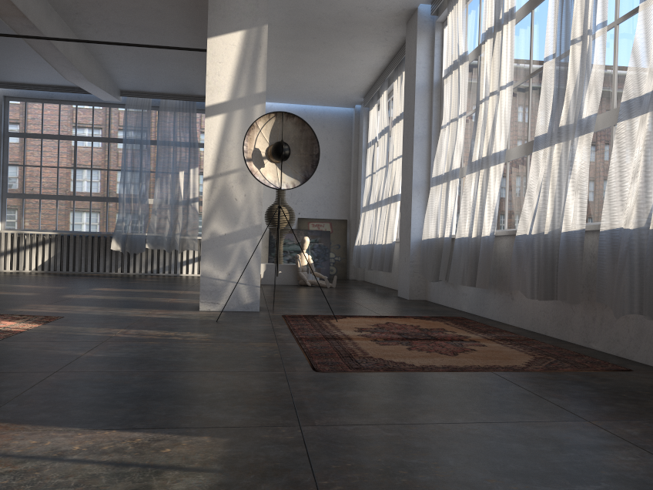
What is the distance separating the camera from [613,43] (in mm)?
4704

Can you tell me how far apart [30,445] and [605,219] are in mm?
3347

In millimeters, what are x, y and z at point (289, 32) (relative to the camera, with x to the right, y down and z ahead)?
(-557, -3261, 10622)

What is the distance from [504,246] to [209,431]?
4.55 meters

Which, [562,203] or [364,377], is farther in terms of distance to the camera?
[562,203]

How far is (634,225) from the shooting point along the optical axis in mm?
3764

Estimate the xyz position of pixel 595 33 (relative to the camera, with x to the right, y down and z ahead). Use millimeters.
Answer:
(1883, -1483, 4675)

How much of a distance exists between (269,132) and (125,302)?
8.63 ft

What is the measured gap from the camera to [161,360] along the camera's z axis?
378 centimetres

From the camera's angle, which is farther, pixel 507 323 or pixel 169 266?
pixel 169 266

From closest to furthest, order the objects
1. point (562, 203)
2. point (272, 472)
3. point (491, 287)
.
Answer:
point (272, 472) → point (562, 203) → point (491, 287)

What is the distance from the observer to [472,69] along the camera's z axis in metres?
7.88

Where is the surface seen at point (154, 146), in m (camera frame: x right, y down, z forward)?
(-3.80, -2.18, 15.53)

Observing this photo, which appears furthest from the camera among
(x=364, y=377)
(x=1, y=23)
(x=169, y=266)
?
(x=169, y=266)

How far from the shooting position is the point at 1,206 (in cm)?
1518

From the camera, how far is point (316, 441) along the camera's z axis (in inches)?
87.6

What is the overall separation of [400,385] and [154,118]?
13476 millimetres

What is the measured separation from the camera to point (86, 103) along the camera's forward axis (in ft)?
50.5

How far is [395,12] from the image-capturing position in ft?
31.1

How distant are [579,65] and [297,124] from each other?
267cm

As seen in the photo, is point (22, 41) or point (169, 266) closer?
point (22, 41)

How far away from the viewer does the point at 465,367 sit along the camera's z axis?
12.1ft

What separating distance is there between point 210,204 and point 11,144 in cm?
1018
